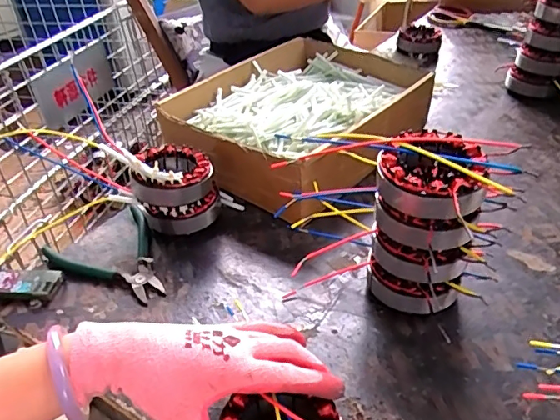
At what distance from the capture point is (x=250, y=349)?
1.164 ft

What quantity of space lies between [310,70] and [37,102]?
0.641 metres

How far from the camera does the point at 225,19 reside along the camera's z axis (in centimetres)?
101.9

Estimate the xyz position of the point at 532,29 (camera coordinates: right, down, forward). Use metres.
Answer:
(0.391, -0.280, 0.774)

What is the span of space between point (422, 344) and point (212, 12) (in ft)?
2.766

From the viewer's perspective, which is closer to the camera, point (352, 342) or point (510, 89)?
point (352, 342)

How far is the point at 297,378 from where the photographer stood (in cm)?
34.7

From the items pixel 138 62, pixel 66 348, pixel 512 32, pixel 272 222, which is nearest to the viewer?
pixel 66 348

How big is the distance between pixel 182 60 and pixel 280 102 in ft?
2.150

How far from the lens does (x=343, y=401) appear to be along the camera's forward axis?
0.397 m

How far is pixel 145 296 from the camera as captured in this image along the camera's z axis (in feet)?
1.623

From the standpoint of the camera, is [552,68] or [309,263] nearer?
[309,263]

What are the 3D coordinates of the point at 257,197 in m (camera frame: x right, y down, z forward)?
(-0.026, -0.014, 0.591)

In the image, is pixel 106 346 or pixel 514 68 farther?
pixel 514 68

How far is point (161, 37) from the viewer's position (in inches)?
50.87

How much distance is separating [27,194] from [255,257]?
2.230 ft

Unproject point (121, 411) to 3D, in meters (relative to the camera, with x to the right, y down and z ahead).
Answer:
(-0.129, 0.164, 0.407)

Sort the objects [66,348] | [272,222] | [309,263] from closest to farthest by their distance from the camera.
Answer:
[66,348] → [309,263] → [272,222]

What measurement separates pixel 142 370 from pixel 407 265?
23.1 centimetres

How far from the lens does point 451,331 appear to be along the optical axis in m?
0.446

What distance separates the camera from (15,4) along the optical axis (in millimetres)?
1512

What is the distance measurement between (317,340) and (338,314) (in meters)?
0.037

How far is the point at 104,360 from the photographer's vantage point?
32.2 cm
